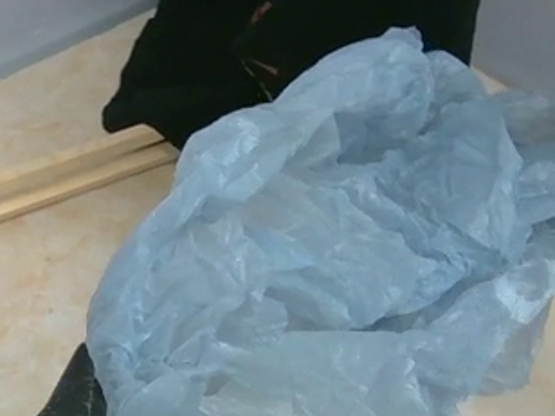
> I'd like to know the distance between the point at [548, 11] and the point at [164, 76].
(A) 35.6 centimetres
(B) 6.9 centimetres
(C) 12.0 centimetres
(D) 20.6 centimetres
A
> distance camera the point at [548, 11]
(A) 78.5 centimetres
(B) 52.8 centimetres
A
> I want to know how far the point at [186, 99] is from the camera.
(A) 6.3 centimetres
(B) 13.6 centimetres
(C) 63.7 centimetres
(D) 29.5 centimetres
C
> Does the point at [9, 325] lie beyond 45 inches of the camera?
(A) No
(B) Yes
A
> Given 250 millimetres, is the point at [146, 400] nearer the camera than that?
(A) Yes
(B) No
A
